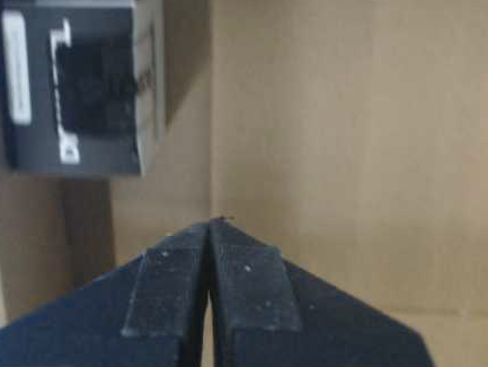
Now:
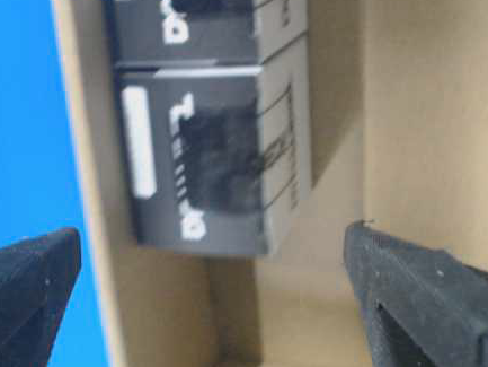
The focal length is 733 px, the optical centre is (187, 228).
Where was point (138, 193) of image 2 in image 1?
[15, 120]
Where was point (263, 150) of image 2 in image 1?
[136, 77]
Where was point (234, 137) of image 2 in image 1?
[110, 64]
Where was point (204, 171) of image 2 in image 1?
[80, 96]
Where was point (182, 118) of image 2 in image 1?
[59, 46]
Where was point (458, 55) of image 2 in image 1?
[291, 10]
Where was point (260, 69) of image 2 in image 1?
[134, 3]
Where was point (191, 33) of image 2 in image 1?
out of view
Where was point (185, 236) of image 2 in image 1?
[61, 160]
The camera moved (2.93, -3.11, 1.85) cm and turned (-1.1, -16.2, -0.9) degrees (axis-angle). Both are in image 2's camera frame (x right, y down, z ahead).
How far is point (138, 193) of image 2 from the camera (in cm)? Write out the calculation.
Match in image 1: (15, 120)
Lens distortion: small
Corrected for the turn = (15, 120) rotated by (1.1, 16.2, 0.9) degrees = (227, 107)
Parallax in x = 227 − 138 = 89 px
Pixels from centre = 227 − 187 = 40 px
Depth = (focal length × move right − pixels from centre × move ahead) / parallax = (733 × 2.93 − 40 × 1.85) / 89 = (2147.69 − 74) / 89 = 2073.69 / 89 = 23.3 cm
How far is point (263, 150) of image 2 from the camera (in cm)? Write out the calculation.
Match in image 1: (136, 77)
Lens distortion: small
Corrected for the turn = (136, 77) rotated by (1.1, 16.2, 0.9) degrees = (349, 60)
Parallax in y = 60 − 150 = -90 px
Pixels from centre = 60 − 228 = -168 px
Depth = (focal length × move down − pixels from centre × move ahead) / parallax = (733 × (-3.11) − (-168) × 1.85) / (-90) = (-2279.63 − (-310.8)) / (-90) = -1968.83 / (-90) = 21.9 cm
